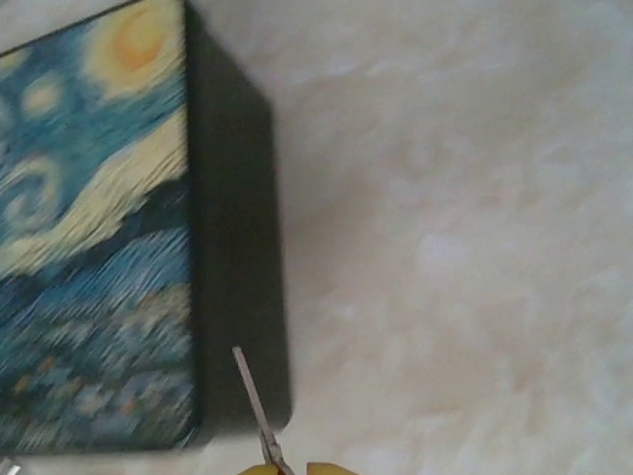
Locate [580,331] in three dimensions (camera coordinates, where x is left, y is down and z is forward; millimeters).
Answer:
(-102, 37, 220)

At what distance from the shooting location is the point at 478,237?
244mm

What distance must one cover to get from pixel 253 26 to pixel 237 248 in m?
0.154

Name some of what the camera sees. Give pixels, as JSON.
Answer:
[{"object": "thin silver key", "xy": [258, 415]}]

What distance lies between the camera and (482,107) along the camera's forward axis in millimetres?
259

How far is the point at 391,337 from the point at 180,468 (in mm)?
121

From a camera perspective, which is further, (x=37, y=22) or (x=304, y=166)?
(x=37, y=22)

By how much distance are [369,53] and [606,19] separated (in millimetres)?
103

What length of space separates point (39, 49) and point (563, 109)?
226 millimetres

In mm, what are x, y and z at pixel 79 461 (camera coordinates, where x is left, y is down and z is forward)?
(126, 119, 281)

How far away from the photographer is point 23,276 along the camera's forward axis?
0.697 feet

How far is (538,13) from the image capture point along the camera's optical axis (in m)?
0.262

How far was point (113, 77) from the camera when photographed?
22.2 centimetres

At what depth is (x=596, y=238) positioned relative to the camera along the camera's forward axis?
22.8 centimetres

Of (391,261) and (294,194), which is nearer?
(391,261)

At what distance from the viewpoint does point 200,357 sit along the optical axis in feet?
0.588

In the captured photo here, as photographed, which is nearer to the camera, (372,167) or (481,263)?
(481,263)

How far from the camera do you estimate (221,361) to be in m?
0.191
